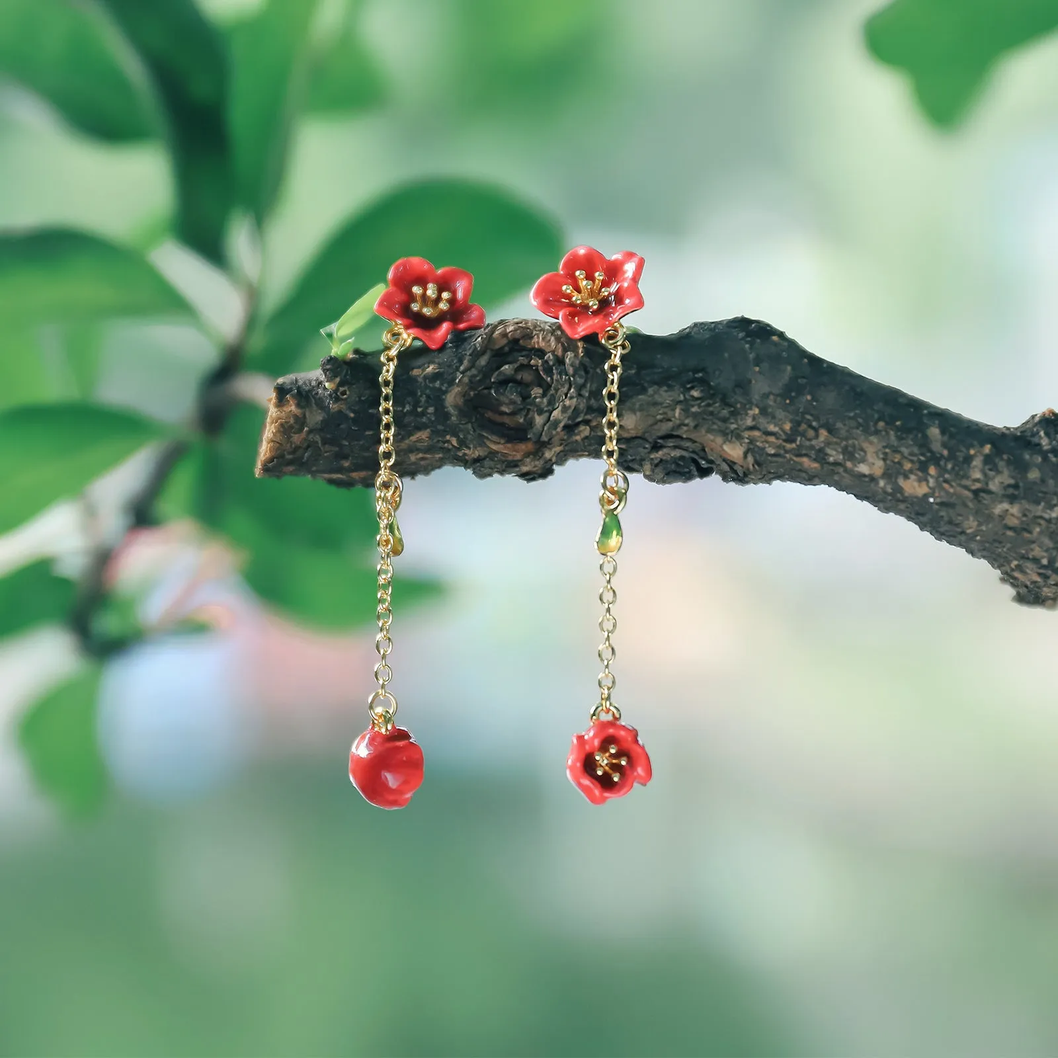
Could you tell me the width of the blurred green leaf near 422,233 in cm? 1.9 cm
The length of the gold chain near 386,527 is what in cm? 3.6 cm
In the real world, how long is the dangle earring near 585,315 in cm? 4.9 cm
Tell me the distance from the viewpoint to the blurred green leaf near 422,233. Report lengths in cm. 21.3 cm
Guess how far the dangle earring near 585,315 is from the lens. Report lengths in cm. 14.7 cm
